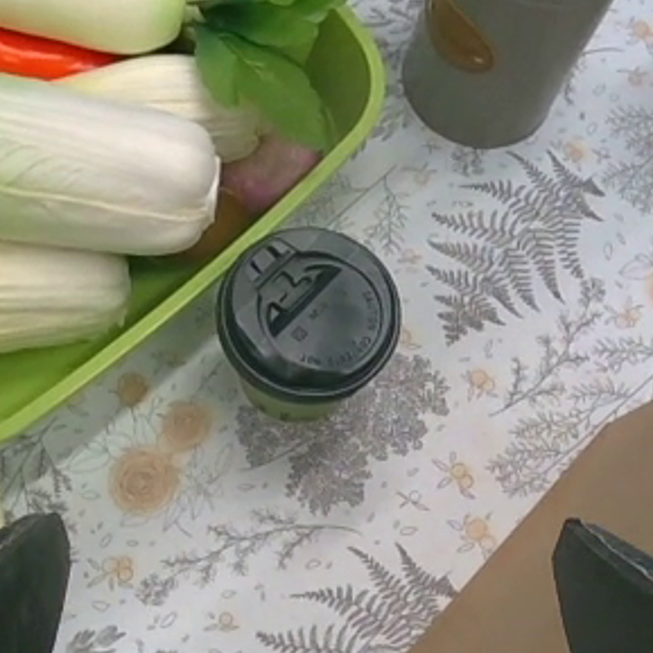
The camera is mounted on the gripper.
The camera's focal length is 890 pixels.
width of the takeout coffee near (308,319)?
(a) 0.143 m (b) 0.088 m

(b)

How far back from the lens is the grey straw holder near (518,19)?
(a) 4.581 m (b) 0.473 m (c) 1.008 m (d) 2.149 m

(b)

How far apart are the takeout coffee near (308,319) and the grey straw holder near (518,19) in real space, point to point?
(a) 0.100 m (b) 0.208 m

(b)

